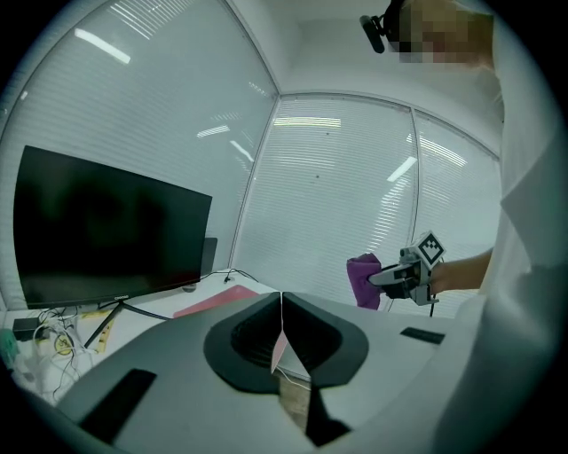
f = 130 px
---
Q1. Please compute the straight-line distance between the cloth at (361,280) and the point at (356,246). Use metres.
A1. 0.541 metres

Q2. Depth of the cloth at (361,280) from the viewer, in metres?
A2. 0.277 metres

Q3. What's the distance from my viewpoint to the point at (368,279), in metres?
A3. 0.267 metres

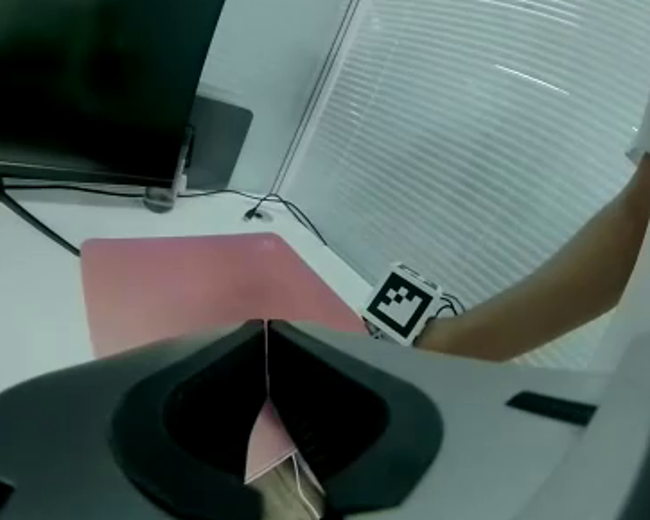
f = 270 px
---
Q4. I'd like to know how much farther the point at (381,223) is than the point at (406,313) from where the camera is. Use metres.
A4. 0.427 metres

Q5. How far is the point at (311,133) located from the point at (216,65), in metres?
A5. 0.381 metres

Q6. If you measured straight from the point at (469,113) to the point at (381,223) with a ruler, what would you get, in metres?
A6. 0.340 metres

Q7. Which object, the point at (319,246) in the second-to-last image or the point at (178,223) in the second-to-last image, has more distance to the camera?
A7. the point at (319,246) in the second-to-last image

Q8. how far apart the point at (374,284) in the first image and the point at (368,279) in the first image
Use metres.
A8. 0.016 metres

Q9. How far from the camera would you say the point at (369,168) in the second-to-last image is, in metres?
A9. 0.741 metres

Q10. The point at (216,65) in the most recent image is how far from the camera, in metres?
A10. 0.480 metres

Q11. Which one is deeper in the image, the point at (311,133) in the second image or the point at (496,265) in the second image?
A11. the point at (311,133) in the second image

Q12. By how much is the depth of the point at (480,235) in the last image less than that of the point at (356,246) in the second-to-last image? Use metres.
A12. 0.169 metres

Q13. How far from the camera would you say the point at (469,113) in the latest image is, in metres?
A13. 0.536 metres

